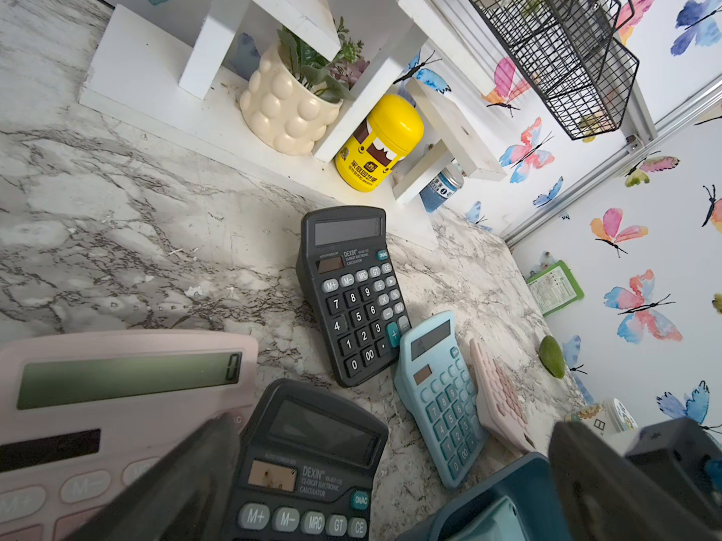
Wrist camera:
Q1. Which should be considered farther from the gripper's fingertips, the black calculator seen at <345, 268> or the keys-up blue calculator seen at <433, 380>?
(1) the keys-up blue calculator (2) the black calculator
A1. (1)

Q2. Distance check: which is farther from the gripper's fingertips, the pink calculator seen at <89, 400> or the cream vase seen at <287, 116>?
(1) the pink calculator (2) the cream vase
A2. (2)

